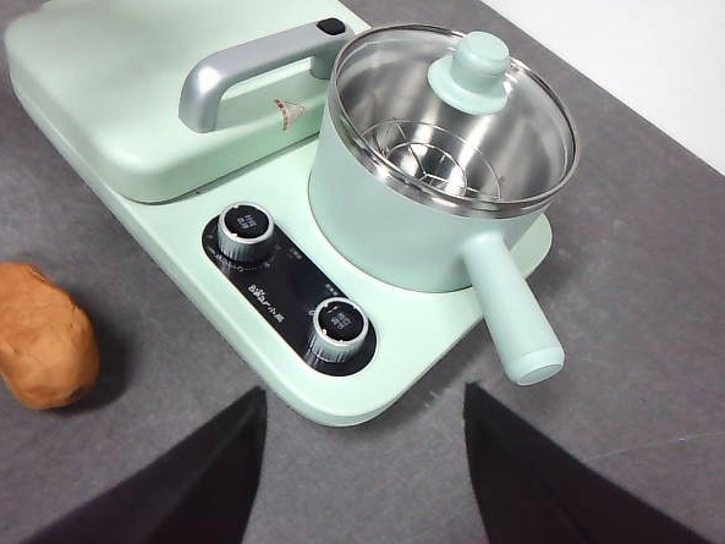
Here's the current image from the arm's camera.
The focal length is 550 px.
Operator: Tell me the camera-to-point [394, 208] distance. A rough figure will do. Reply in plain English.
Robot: I'd say 31 cm.
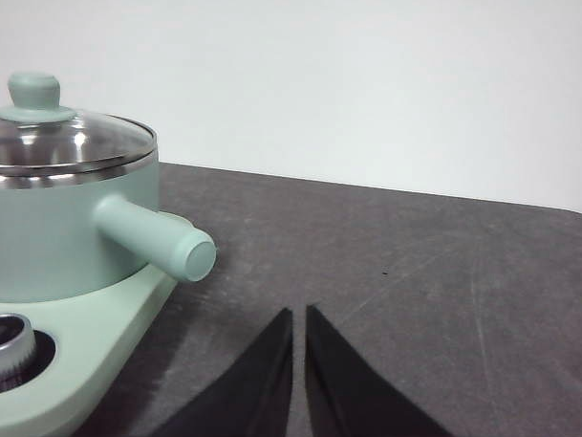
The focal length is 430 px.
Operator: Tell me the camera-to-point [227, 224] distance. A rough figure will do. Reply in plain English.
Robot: I'd say 55 cm.
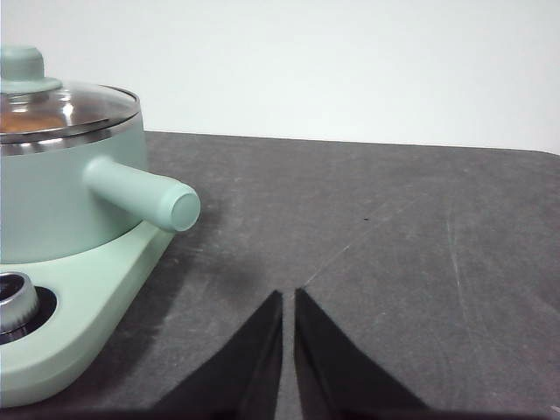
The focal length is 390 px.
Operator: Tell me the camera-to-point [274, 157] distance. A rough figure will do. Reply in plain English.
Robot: I'd say 63 cm.
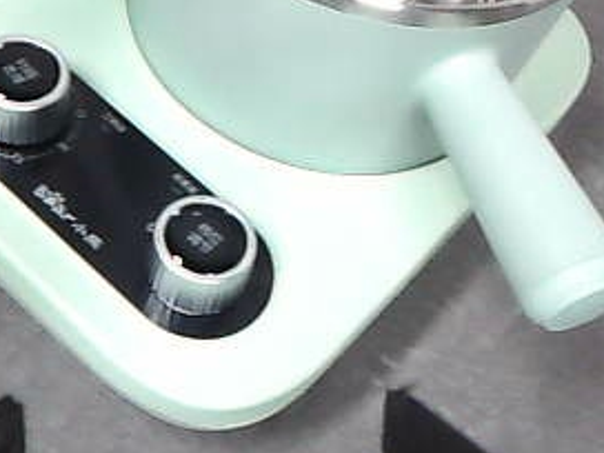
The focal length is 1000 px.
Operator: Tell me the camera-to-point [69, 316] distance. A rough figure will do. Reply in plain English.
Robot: I'd say 31 cm.
